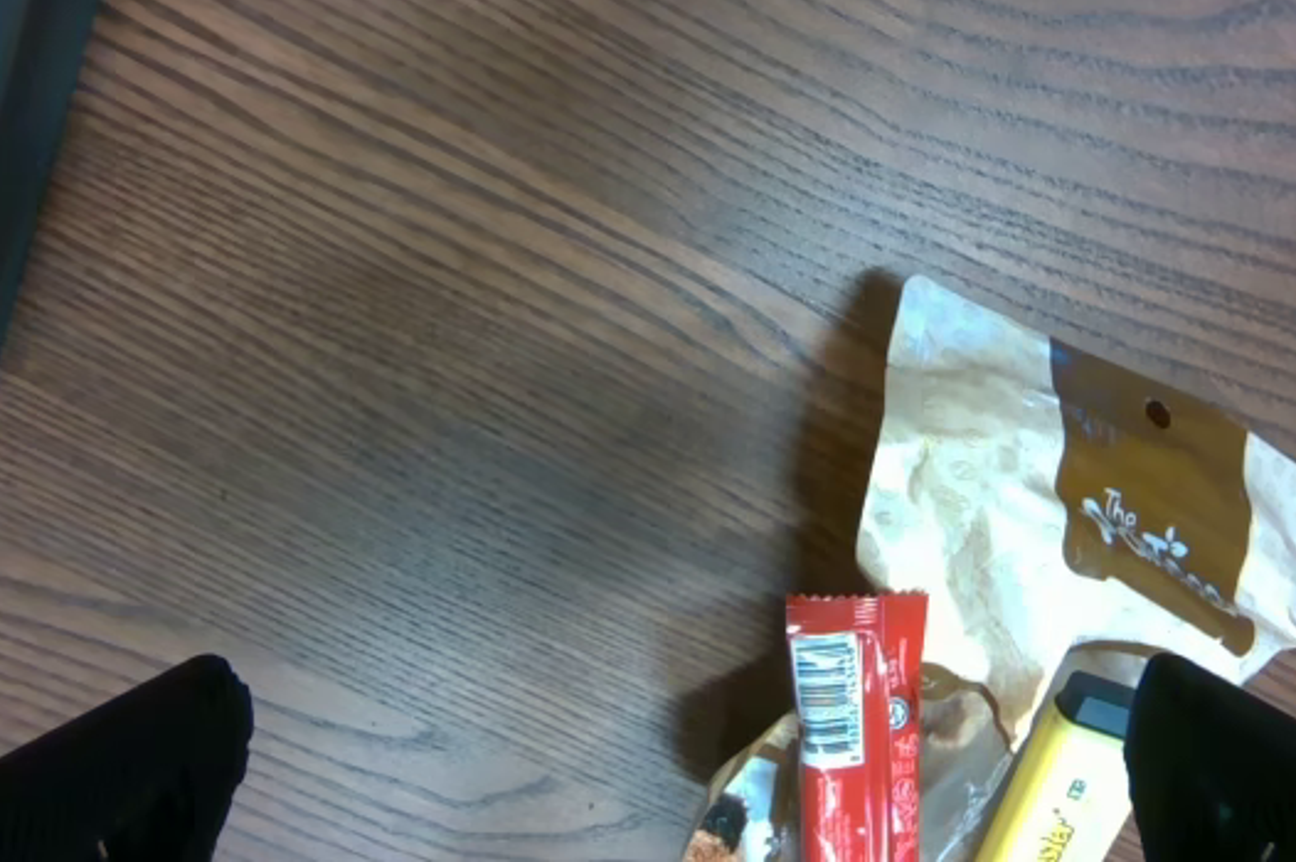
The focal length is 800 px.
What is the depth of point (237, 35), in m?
0.20
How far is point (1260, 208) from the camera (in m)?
0.21
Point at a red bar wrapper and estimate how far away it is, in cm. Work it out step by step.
Position in the image: (856, 636)
Edge pixels: (801, 727), (917, 727)
Span in the image = 917 − 801 = 116 px
True span ≈ 2.8 cm
Depth = focal length × true span / span in the image = 800 × 2.8 / 116 = 19.3 cm
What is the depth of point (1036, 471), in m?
0.18
